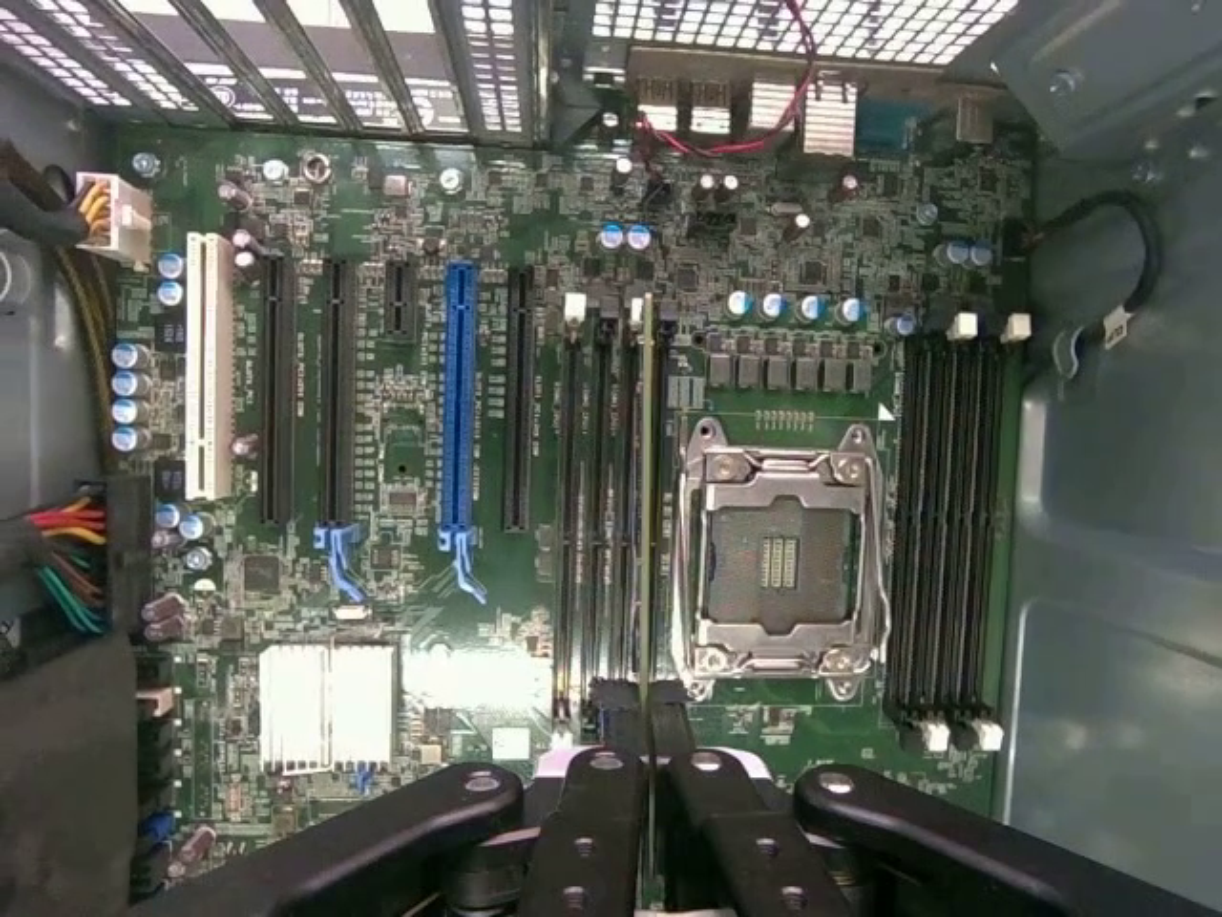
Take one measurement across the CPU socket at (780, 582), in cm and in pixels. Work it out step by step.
Real size ≈ 8.3 cm
Endpoints: (778, 675), (784, 450)
Apparent size = √((784 - 778)² + (675 - 450)²) = 225 px
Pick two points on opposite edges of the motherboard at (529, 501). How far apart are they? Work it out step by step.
Real size ≈ 30.6 cm
Endpoints: (157, 501), (1008, 503)
Apparent size = √((1008 - 157)² + (503 - 501)²) = 851 px
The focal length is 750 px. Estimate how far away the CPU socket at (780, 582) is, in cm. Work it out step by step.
Distance = focal length · real size / apparent size = 750 · 8.3 / 225 = 27.7 cm
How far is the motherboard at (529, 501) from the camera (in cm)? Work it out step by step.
Distance = focal length · real size / apparent size = 750 · 30.6 / 851 = 27.0 cm
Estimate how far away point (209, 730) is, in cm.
26.4
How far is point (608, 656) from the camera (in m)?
0.272
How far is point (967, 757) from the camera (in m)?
0.290
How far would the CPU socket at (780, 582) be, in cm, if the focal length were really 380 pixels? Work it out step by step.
Distance = focal length · real size / apparent size = 380 · 8.3 / 225 = 14.0 cm
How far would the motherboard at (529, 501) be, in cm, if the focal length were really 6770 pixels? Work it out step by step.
Distance = focal length · real size / apparent size = 6770 · 30.6 / 851 = 243.4 cm
